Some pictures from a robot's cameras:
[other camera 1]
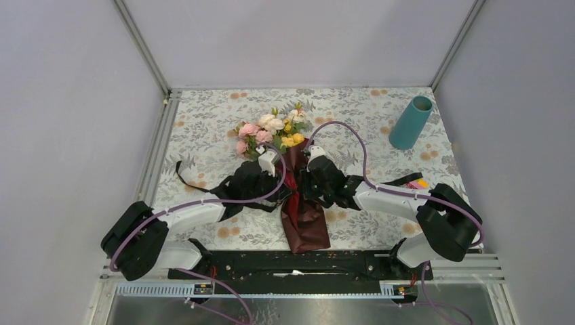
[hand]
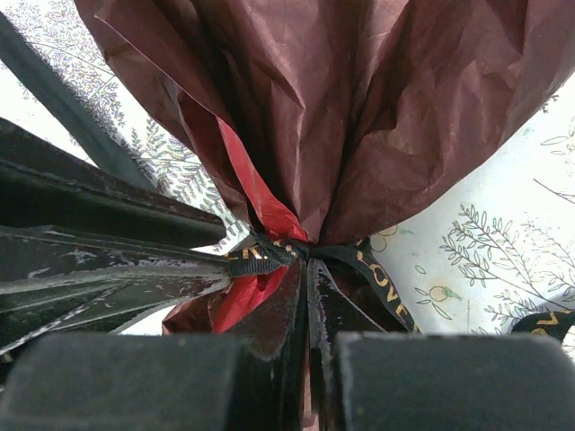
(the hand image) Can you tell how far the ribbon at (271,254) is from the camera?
15.1 centimetres
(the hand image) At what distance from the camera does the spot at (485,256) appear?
17.9 centimetres
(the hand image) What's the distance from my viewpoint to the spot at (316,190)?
14.0 centimetres
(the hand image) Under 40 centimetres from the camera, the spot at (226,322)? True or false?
true
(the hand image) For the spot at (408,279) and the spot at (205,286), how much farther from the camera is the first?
5.3 centimetres
